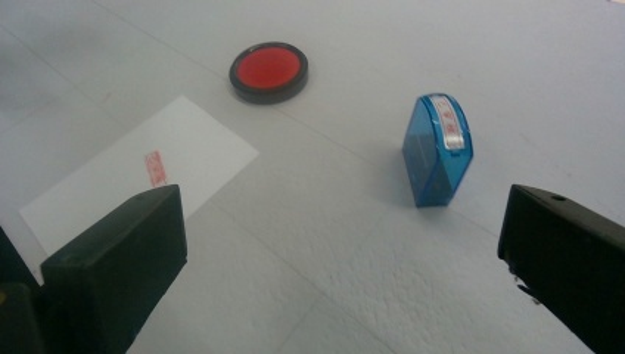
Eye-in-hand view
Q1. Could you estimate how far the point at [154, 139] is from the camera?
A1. 26.1 centimetres

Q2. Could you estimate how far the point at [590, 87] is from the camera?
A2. 25.2 centimetres

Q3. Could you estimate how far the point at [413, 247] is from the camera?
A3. 19.5 centimetres

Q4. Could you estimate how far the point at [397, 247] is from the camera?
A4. 19.6 centimetres

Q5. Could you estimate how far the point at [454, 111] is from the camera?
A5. 17.4 centimetres

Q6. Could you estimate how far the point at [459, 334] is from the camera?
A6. 16.8 centimetres

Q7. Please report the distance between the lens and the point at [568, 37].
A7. 28.6 centimetres

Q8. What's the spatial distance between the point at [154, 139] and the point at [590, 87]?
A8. 35.2 centimetres

